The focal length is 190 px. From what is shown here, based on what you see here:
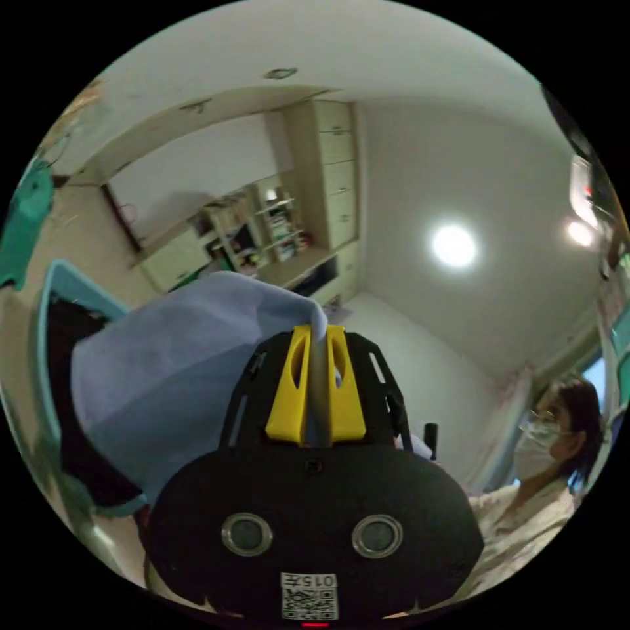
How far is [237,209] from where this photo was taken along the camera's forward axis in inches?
60.14

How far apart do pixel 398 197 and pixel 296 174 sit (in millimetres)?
1437

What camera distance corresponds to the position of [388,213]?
2.305 metres

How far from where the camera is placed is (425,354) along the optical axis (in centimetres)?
305.5

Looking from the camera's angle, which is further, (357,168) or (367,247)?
(367,247)

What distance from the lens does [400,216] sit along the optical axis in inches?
86.50

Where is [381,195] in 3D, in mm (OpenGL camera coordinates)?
(918, 1776, -2176)

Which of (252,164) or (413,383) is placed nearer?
(252,164)

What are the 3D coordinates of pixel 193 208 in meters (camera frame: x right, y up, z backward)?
(-1.397, 1.285, -1.594)

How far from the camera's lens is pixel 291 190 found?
2.222 m

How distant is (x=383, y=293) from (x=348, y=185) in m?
2.150

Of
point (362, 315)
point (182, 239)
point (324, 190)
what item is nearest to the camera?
point (182, 239)

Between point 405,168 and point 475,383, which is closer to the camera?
point 405,168

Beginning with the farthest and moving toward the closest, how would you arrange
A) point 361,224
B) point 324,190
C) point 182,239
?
point 361,224 > point 324,190 > point 182,239

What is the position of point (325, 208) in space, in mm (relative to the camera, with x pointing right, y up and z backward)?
(113, 1525, -2230)

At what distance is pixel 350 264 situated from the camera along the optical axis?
318.2 centimetres

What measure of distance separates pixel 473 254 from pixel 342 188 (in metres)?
1.920

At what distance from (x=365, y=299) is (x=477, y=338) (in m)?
2.359

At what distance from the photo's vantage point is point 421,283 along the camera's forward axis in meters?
2.715

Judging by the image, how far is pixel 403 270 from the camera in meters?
2.831

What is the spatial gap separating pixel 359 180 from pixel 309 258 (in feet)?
4.607

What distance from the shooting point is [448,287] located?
92.38 inches

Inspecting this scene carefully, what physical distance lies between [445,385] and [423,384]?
16.74 inches
